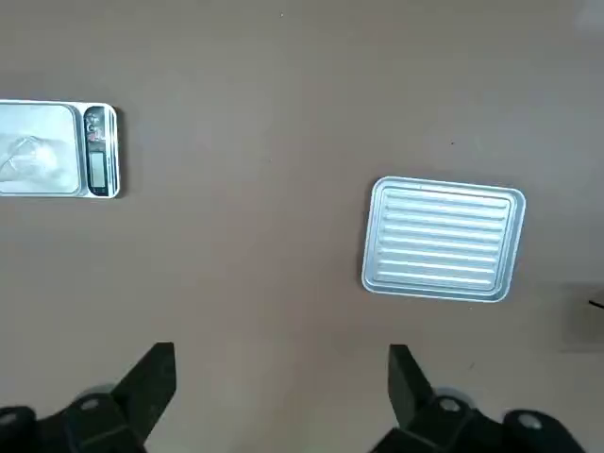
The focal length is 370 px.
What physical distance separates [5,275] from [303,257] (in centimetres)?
52.1

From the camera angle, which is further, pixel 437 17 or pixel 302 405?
pixel 302 405

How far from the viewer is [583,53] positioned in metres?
0.570

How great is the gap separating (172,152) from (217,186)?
91 millimetres

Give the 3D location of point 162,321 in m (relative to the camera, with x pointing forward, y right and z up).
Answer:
(0.648, -0.250, -0.159)

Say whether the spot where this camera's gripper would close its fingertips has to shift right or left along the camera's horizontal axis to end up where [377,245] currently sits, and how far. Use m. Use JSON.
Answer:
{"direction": "right", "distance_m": 0.133}

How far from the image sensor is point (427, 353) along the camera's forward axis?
0.659 m

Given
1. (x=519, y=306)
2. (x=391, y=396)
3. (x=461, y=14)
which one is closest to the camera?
(x=391, y=396)

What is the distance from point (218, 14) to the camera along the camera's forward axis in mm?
559

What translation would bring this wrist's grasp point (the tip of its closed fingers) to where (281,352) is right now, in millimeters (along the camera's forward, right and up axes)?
(503, -31, -167)

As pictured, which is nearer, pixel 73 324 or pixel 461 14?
pixel 461 14

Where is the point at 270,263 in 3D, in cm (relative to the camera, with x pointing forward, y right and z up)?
(63.0, -5.7, -5.5)

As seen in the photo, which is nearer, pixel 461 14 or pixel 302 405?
pixel 461 14

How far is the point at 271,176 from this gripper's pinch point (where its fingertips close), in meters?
0.472

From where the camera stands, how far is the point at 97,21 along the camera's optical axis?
0.561 metres

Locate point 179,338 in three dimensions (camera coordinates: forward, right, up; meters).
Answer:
(0.654, -0.222, -0.191)

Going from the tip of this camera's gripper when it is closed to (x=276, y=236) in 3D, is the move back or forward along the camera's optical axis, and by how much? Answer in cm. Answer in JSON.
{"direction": "forward", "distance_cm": 46.6}

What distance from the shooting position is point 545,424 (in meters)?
0.087

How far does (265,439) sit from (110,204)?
1.682 feet

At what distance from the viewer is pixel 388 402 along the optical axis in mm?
676

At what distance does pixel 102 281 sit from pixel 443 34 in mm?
695

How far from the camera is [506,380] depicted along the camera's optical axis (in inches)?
26.32

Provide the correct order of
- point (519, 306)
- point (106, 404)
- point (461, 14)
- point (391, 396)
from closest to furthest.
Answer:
point (106, 404) → point (391, 396) → point (461, 14) → point (519, 306)

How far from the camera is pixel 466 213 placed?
0.612 metres

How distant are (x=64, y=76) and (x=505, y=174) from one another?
729 millimetres

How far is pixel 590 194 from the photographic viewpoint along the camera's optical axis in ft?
1.999

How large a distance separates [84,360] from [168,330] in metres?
0.168
